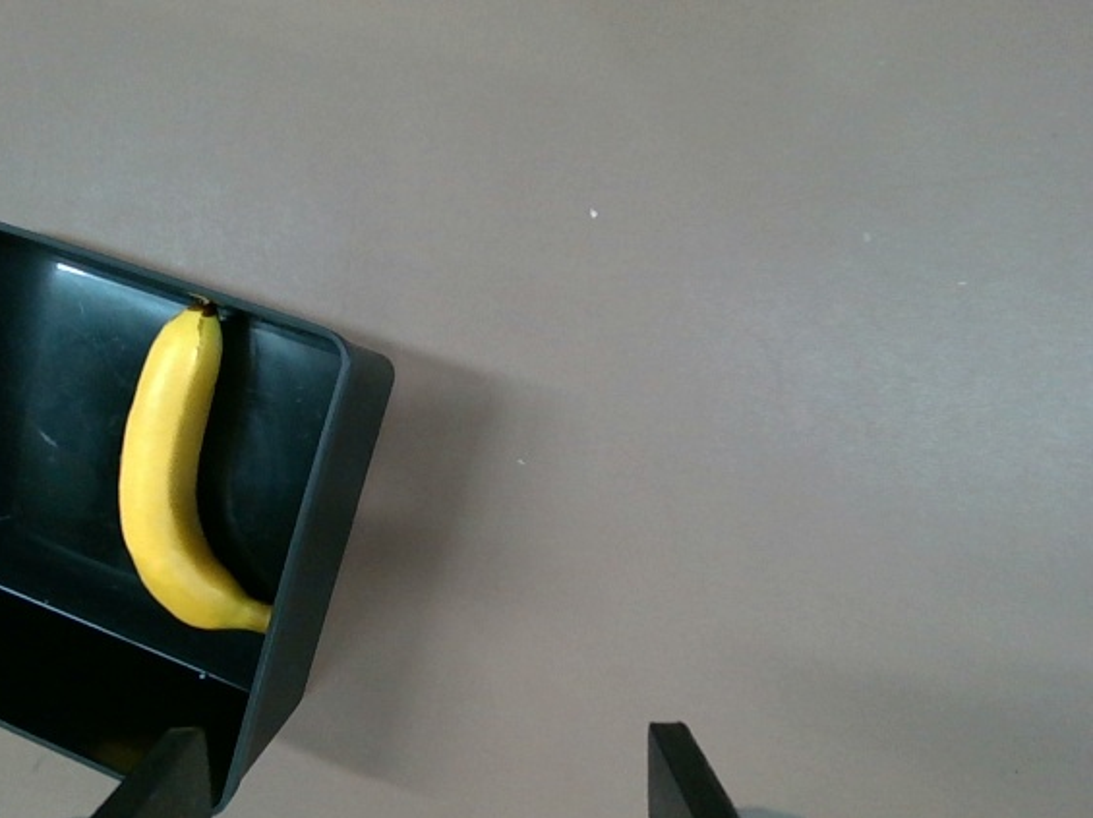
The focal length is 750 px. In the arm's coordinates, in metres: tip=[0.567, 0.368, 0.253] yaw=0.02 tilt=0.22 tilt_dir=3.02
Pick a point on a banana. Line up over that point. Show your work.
Banana: at (175, 484)
Where the gripper would land: (557, 536)
Error right in the picture ≈ -0.207 m
Error up in the picture ≈ 0.030 m
Picture right, in the arm's axes = (cos(yaw), sin(yaw)) = (cos(0.02), sin(0.02)) = (1.000, 0.020)
Picture up, in the arm's axes = (-sin(yaw), cos(yaw)) = (-0.020, 1.000)
Move = error right * picture right + error up * picture up = -0.207 * (1.000, 0.020) + 0.030 * (-0.020, 1.000) = (-0.208, 0.026) m
New position = tip + move = (0.567, 0.368) + (-0.208, 0.026) = (0.359, 0.394) m
Distance to move = sqrt((-0.208)^2 + 0.026^2) = 0.210 m
Already lined up (within 0.02 m)? 0.210 >= 0.02, so no
